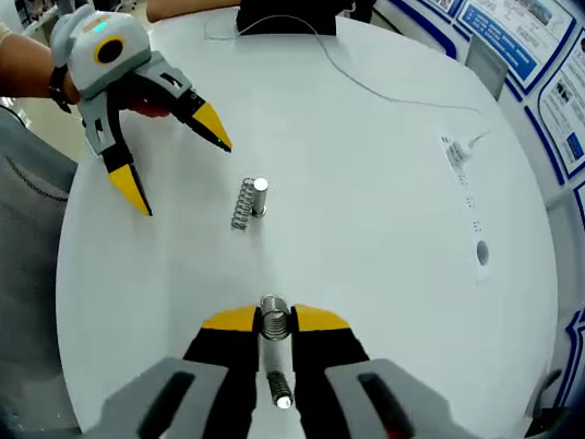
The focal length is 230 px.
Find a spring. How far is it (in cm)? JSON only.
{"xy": [243, 205], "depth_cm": 23.3}
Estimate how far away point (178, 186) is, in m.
0.235
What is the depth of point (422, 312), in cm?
20.4
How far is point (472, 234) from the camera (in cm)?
25.7
